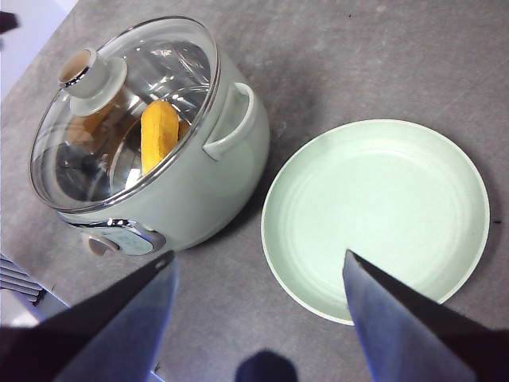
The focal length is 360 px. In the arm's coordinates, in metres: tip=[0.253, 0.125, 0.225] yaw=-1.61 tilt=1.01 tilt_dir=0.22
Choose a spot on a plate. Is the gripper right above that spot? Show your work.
Plate: pixel (374, 215)
Going straight down, the gripper lands at: (355, 354)
Error right in the image ~ 0.036 m
Error up in the image ~ 0.118 m
Image right, in the arm's axes = (cos(yaw), sin(yaw)) = (cos(-1.61), sin(-1.61)) = (-0.039, -0.999)
Image up, in the arm's axes = (-sin(yaw), cos(yaw)) = (0.999, -0.039)
Move = error right * image right + error up * image up = 0.036 * (-0.039, -0.999) + 0.118 * (0.999, -0.039) = (0.116, -0.041) m
Goal = tip + move = (0.253, 0.125) + (0.116, -0.041) = (0.369, 0.084) m
Length of the move = sqrt(0.116**2 + (-0.041)**2) = 0.123 m
Lined up (within 0.02 m)? 0.123 >= 0.02, so no
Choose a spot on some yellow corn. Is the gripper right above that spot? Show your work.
Yellow corn: pixel (157, 131)
Going straight down, the gripper lands at: (355, 354)
Error right in the image ~ -0.176 m
Error up in the image ~ 0.227 m
Image right, in the arm's axes = (cos(yaw), sin(yaw)) = (cos(-1.61), sin(-1.61)) = (-0.039, -0.999)
Image up, in the arm's axes = (-sin(yaw), cos(yaw)) = (0.999, -0.039)
Move = error right * image right + error up * image up = -0.176 * (-0.039, -0.999) + 0.227 * (0.999, -0.039) = (0.234, 0.167) m
Goal = tip + move = (0.253, 0.125) + (0.234, 0.167) = (0.487, 0.292) m
Length of the move = sqrt(0.234**2 + 0.167**2) = 0.287 m
Lined up (within 0.02 m)? 0.287 >= 0.02, so no
